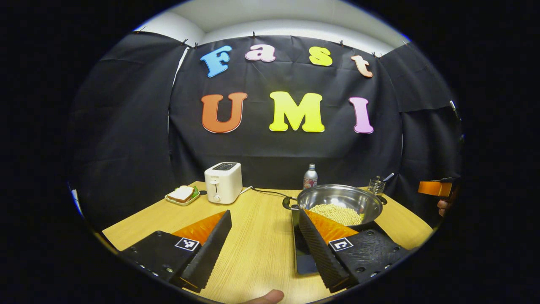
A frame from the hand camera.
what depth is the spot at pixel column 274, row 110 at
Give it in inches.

About 31.4in from the camera.

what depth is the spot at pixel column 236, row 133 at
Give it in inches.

About 31.4in from the camera.

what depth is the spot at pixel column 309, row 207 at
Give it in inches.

About 15.2in from the camera.

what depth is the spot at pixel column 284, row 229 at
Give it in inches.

About 13.5in from the camera.

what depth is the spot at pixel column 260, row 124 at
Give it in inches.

About 31.4in from the camera.

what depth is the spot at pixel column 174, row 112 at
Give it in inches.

About 29.8in from the camera.

